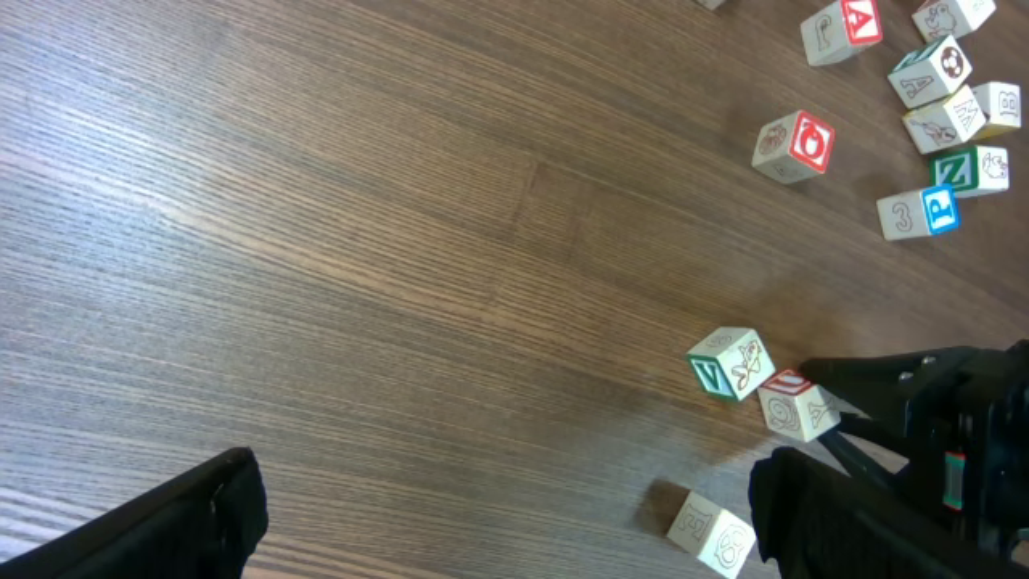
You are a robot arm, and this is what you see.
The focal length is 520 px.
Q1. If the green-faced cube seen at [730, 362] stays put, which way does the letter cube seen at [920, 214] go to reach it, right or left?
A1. left

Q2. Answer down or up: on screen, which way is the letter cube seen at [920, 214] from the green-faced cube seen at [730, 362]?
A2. up

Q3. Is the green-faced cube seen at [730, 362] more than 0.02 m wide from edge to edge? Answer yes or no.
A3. yes

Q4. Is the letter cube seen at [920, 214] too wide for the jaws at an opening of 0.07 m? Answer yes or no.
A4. no

